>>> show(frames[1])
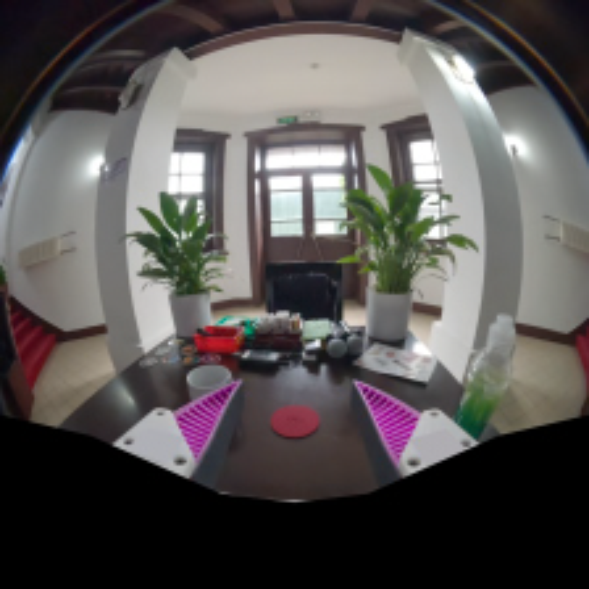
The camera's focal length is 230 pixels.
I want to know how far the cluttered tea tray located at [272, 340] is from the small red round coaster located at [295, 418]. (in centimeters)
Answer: 32.7
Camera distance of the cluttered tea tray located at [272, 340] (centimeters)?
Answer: 68.4
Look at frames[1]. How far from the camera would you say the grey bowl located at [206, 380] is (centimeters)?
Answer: 40.2
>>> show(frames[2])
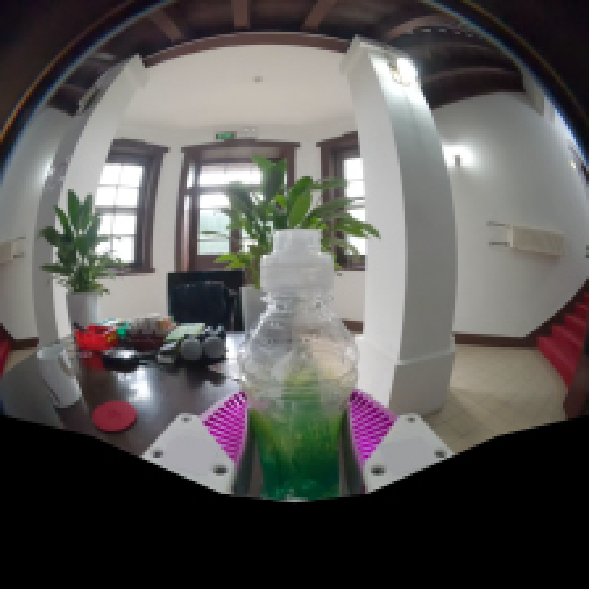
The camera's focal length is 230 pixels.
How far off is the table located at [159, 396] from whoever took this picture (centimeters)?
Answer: 32.1
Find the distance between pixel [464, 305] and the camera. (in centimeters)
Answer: 231.6
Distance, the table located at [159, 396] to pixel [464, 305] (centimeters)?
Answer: 309.1
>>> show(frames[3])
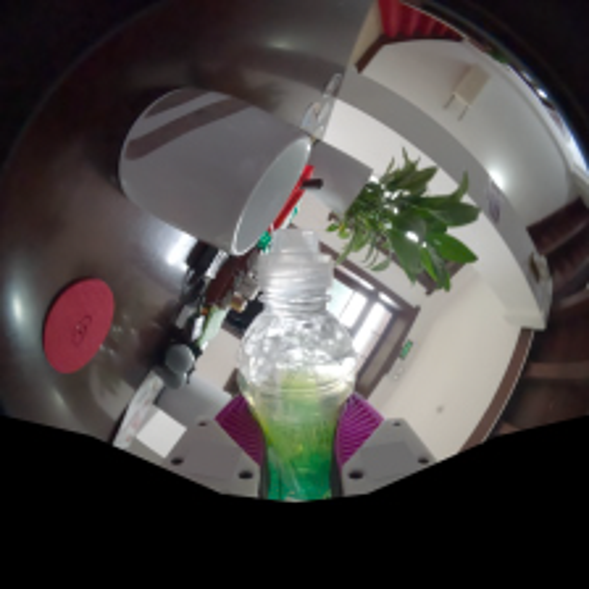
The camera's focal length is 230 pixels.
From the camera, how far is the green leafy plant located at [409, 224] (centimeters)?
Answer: 45.1
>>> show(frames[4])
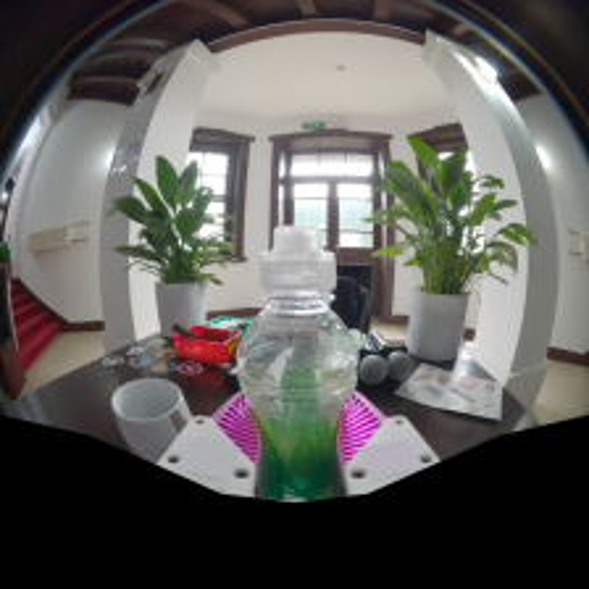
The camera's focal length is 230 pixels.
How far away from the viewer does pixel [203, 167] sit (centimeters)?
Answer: 298.0
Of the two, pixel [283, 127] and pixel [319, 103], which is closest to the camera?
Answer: pixel [319, 103]
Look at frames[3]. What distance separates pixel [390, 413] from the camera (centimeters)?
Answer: 304.7
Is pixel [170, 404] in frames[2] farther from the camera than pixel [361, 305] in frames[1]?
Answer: No.
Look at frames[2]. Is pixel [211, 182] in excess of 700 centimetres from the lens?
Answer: No.
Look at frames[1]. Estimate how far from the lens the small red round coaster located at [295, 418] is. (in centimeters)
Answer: 37.7
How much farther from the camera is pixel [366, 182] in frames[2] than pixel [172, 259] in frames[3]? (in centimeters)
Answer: 109.8
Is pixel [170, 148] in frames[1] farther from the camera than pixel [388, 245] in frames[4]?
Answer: No.
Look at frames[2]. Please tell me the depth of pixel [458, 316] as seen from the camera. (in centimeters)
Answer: 238.0
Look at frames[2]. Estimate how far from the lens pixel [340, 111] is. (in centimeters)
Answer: 256.3
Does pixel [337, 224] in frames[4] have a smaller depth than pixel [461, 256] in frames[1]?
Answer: No.
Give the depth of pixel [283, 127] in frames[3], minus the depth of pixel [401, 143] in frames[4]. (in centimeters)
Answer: -257.0
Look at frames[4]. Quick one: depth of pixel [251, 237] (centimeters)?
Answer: 343.1
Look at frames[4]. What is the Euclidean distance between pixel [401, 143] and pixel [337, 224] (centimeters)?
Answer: 173.6
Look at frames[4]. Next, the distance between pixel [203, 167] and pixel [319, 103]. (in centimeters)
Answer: 202.7
